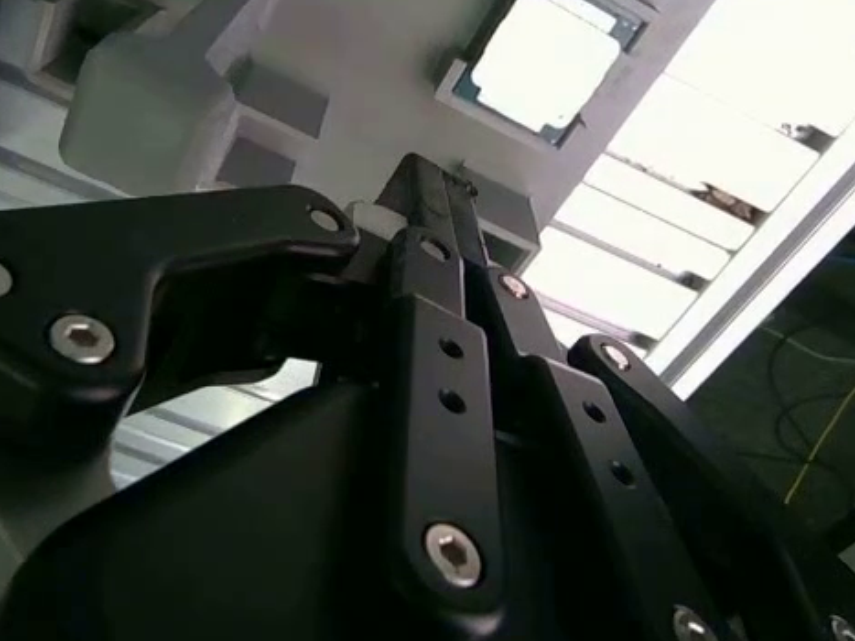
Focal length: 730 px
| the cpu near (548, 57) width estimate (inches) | 1.7 |
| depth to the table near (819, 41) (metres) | 0.273 |
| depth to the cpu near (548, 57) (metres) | 0.258 |
